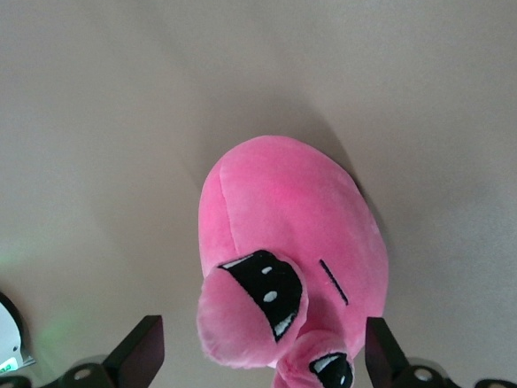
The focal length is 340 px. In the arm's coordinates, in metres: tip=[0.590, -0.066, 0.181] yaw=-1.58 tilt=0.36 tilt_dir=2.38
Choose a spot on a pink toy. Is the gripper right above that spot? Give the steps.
Pink toy: pixel (294, 258)
Spot straight below the gripper: (264, 336)
Gap right in the image: about 0.003 m
Gap up in the image: about 0.015 m
Image right, in the arm's axes = (cos(yaw), sin(yaw)) = (cos(-1.58), sin(-1.58)) = (-0.009, -1.000)
Image up, in the arm's axes = (-sin(yaw), cos(yaw)) = (1.000, -0.009)
Move = gap right * image right + gap up * image up = 0.003 * (-0.009, -1.000) + 0.015 * (1.000, -0.009) = (0.015, -0.003) m
Target = tip + move = (0.590, -0.066) + (0.015, -0.003) = (0.605, -0.069) m
Distance to move = sqrt(0.015^2 + (-0.003)^2) = 0.015 m
Lined up (within 0.02 m)? 0.015 < 0.02, so yes
